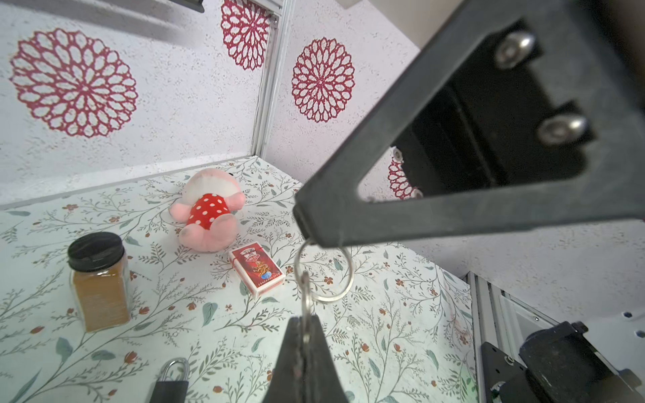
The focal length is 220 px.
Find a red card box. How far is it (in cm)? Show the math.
Location: (256, 269)
Opposite edges: (243, 246), (270, 289)
Size in the image = sqrt((270 - 243)^2 + (289 - 246)^2) = 51 px
Actual size ≈ 8.9 cm
Distance = focal length * actual size / size in the image = 220 * 8.9 / 51 = 38.4 cm
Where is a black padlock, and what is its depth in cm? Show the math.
Location: (170, 383)
Opposite edges: (158, 378), (188, 385)
Size in the image = sqrt((188 - 158)^2 + (385 - 378)^2) = 31 px
Actual size ≈ 3.4 cm
Distance = focal length * actual size / size in the image = 220 * 3.4 / 31 = 24.1 cm
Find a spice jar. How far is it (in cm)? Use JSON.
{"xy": [99, 282], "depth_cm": 23.1}
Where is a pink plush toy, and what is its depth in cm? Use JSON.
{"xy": [209, 212], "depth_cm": 38.9}
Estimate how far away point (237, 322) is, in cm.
31.6
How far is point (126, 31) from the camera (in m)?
0.420
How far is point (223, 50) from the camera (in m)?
0.583
